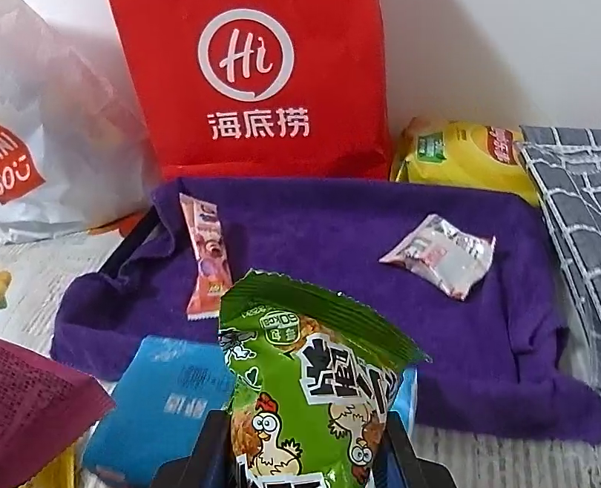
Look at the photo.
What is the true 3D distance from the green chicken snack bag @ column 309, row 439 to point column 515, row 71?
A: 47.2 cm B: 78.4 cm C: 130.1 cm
A
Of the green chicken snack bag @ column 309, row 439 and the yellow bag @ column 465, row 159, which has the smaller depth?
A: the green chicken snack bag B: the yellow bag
A
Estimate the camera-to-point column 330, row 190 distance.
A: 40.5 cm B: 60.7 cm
A
